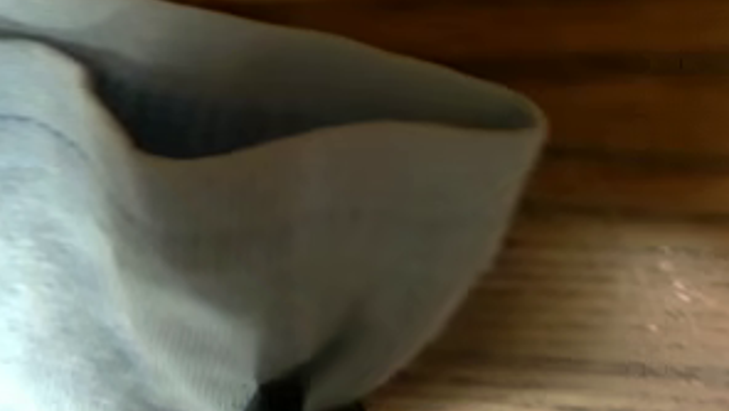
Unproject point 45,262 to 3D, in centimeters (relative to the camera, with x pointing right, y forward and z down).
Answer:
(-4.1, 9.9, 0.7)

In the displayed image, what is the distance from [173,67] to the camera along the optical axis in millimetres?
82

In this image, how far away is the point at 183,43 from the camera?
0.263 feet

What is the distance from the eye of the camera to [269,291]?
0.091 meters

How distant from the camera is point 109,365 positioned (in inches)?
4.14

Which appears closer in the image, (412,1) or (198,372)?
(412,1)

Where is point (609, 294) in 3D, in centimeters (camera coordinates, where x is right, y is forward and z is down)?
(2.5, 8.7, 0.9)

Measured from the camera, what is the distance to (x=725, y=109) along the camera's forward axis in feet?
0.244

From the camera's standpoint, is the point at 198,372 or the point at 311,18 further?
the point at 198,372

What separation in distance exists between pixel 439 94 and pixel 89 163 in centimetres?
4.1

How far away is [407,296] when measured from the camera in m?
0.089

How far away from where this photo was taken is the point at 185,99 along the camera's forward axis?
0.084 meters

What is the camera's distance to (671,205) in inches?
3.16

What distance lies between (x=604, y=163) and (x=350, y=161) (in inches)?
0.97

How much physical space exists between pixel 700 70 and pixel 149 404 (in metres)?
0.078

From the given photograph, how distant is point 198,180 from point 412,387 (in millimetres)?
36

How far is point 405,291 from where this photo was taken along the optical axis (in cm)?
8.8

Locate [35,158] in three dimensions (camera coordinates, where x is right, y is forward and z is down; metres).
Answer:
(-0.039, 0.092, -0.006)

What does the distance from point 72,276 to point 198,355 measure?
1.9 cm

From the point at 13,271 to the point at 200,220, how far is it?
0.102ft
